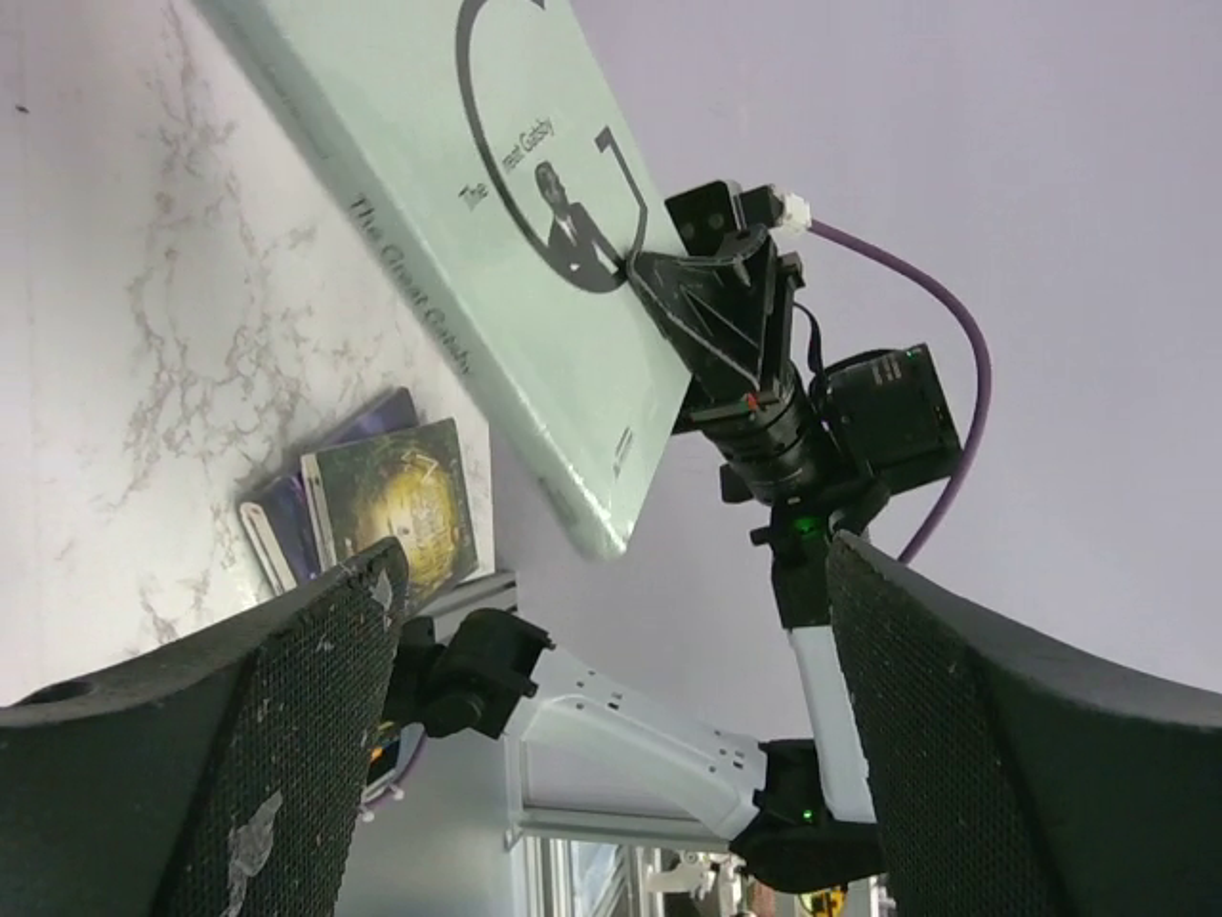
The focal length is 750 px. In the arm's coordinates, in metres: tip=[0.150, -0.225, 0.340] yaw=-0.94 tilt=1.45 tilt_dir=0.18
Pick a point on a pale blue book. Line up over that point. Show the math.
Pale blue book: pixel (461, 123)
Spot straight below the gripper: left of the picture
Error right in the picture ≈ 0.016 m
Error up in the picture ≈ 0.121 m
Picture right, in the arm's axes = (cos(yaw), sin(yaw)) = (cos(-0.94), sin(-0.94)) = (0.590, -0.808)
Picture up, in the arm's axes = (-sin(yaw), cos(yaw)) = (0.808, 0.590)
Move = error right × picture right + error up × picture up = 0.016 × (0.590, -0.808) + 0.121 × (0.808, 0.590) = (0.107, 0.058) m
Goal = tip + move = (0.150, -0.225) + (0.107, 0.058) = (0.257, -0.167) m
Length of the move = √(0.107² + 0.058²) = 0.122 m
Already lined up (within 0.02 m)? 0.122 ≥ 0.02, so no
